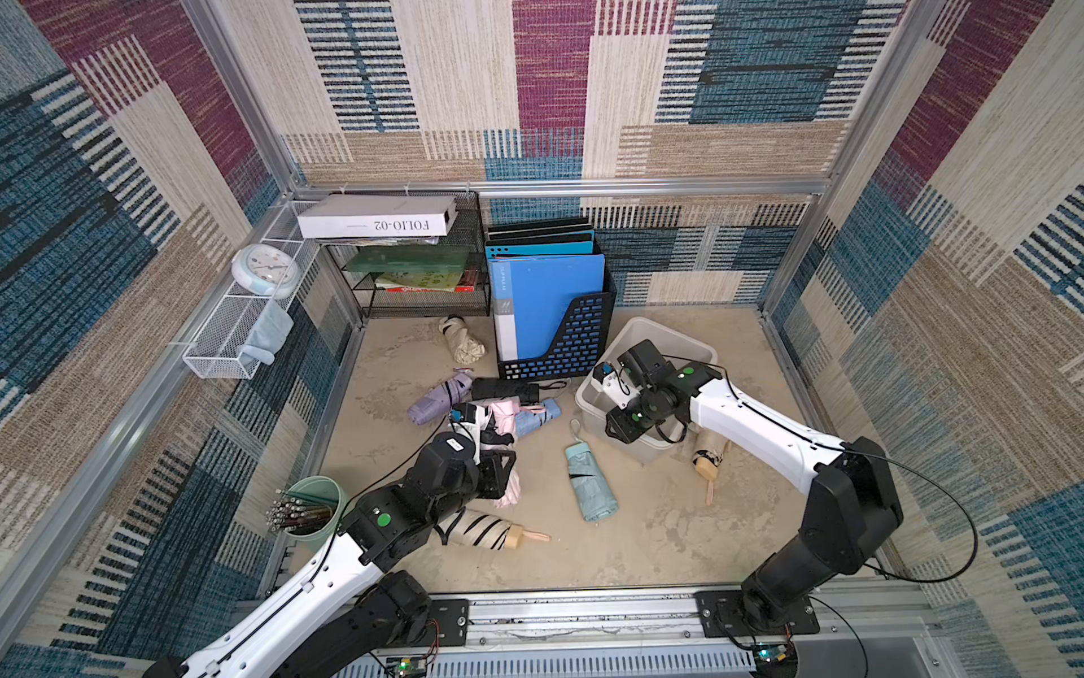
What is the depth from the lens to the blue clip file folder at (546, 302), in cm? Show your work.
Actual size ≈ 22.8 cm
Edge pixels: (546, 253), (546, 352)
Size in the image = 352 - 253 = 99 px
Focal length ≈ 430 px
Depth = focal length × actual size / size in the image = 430 × 22.8 / 99 = 99.0 cm
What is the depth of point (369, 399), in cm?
105.2
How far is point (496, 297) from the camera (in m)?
0.934
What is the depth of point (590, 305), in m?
0.907
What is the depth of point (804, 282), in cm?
109.8
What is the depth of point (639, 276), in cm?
119.4
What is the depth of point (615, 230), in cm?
108.2
